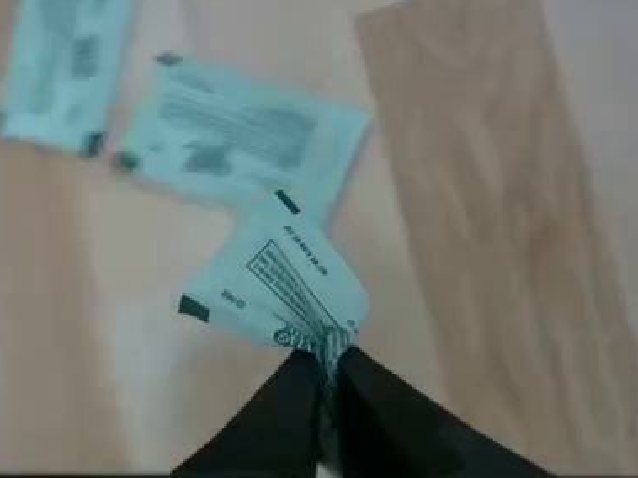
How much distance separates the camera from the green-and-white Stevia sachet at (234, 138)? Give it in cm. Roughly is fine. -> 15 cm
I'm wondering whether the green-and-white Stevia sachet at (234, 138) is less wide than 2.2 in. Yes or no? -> Yes
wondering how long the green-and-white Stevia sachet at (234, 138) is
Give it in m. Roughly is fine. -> 0.06 m
